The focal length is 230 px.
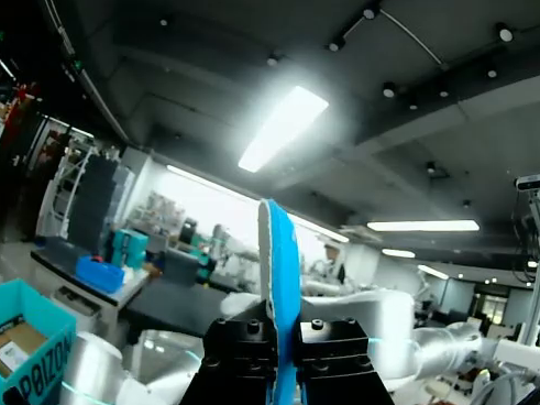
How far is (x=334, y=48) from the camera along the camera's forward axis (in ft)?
5.81

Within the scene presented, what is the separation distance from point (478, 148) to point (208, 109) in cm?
399.9

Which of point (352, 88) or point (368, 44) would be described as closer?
point (368, 44)

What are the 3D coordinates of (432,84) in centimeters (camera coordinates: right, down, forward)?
(146.2, -112.4, 154.3)

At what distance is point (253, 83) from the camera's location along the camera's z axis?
270.2cm

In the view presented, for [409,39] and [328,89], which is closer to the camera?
[409,39]

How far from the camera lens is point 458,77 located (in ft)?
4.07

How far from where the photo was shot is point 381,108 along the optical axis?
7.349 feet

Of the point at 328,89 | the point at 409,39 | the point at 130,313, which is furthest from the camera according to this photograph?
the point at 328,89

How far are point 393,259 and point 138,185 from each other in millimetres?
6770

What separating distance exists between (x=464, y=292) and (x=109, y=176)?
7.76 m

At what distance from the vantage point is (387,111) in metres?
2.17

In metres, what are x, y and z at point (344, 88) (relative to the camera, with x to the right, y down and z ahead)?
(0.794, -1.257, 2.234)

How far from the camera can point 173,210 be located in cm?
520.9

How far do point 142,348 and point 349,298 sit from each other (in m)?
1.15

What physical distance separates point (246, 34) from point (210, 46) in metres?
0.57

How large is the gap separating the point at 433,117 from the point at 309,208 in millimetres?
3919

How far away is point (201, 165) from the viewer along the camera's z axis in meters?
5.18

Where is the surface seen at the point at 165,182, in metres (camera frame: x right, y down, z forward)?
(-2.588, -0.527, 5.345)

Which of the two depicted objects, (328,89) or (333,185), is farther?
(333,185)

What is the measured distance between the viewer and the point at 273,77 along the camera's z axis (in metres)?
2.50

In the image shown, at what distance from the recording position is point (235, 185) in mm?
5230

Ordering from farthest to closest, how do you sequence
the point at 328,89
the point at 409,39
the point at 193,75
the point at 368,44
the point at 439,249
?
the point at 439,249, the point at 193,75, the point at 328,89, the point at 368,44, the point at 409,39
